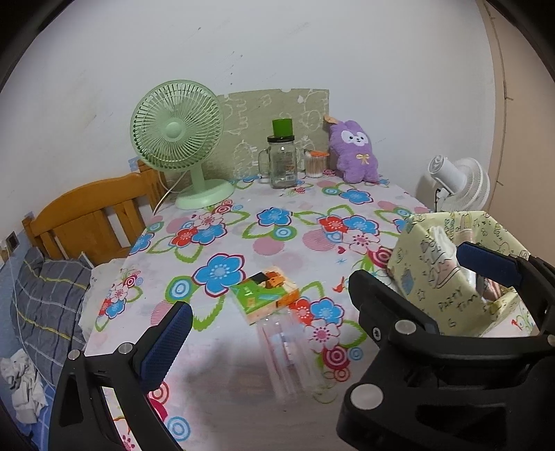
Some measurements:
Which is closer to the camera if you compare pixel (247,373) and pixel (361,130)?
pixel (247,373)

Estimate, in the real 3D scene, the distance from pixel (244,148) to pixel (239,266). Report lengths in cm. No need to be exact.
about 45 cm

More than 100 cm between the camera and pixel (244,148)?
no

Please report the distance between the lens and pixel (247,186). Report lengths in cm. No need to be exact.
about 60 cm

